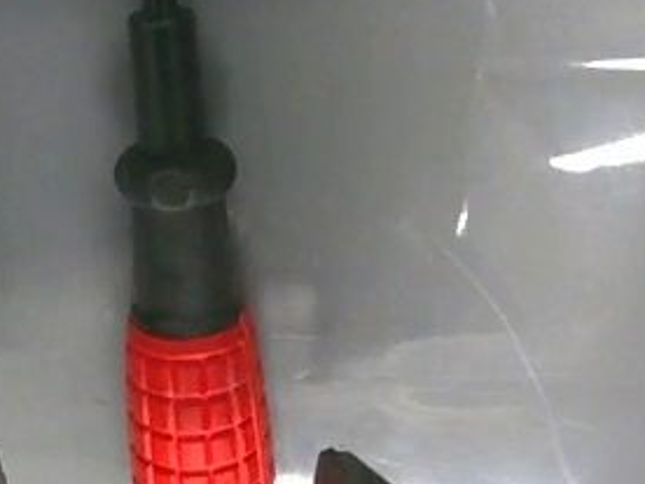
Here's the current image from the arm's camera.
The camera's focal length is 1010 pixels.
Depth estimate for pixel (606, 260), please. Its depth is about 15.9 centimeters.
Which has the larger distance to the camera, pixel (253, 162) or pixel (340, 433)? My answer is pixel (340, 433).
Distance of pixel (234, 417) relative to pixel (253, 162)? Straight line: 3.8 centimeters.
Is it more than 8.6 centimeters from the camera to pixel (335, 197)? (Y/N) Y
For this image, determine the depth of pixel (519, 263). Roughly 15.9 centimeters.
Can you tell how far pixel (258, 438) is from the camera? Roughly 15.6 centimeters from the viewpoint.
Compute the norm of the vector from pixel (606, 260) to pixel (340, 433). Estimated: 5.1 centimeters.
